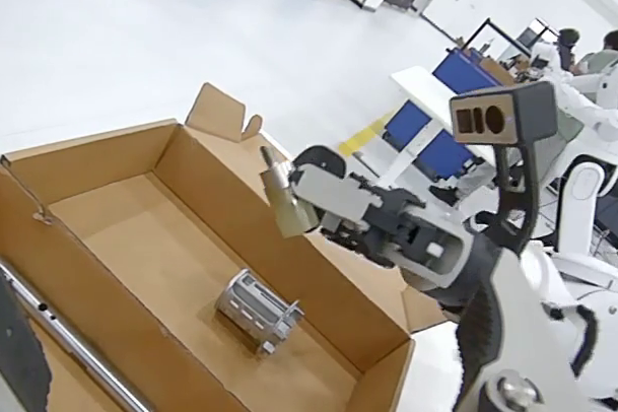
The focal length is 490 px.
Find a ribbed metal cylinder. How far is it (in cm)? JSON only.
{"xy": [258, 314], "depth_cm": 39.6}
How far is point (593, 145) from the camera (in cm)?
212.0
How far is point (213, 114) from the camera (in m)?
0.565
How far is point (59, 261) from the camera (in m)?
0.317
